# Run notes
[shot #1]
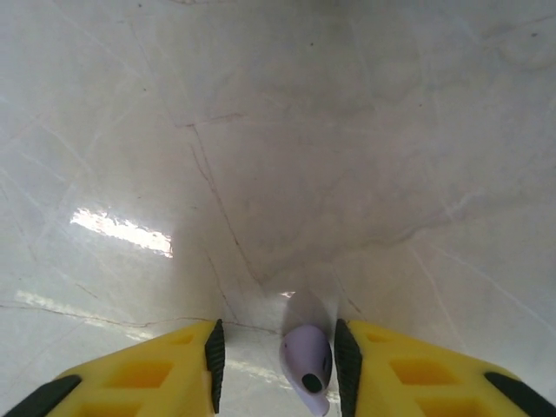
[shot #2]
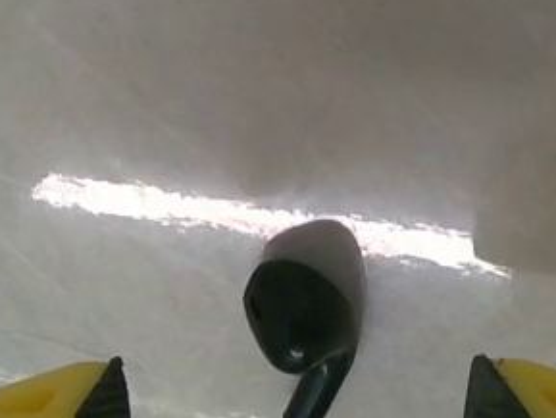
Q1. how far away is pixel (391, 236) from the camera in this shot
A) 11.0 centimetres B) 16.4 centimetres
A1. A)

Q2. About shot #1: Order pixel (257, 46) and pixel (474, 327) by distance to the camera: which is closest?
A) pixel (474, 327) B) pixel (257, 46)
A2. B)

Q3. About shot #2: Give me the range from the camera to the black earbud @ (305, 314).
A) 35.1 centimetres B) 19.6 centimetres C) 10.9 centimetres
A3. C)

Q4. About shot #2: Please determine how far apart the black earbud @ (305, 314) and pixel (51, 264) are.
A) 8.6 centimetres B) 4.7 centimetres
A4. B)

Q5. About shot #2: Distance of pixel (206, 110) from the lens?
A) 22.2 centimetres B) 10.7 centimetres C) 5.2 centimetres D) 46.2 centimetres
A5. B)

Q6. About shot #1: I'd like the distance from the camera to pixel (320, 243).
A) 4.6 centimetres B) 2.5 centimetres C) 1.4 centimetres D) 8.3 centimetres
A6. D)

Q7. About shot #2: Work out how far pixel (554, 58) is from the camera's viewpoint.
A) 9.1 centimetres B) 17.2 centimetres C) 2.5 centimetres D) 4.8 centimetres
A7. A)

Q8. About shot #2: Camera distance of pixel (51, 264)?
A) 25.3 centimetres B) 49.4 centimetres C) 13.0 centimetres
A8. C)

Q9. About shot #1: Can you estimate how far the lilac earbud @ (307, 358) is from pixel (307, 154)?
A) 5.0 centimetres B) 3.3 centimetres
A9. A)

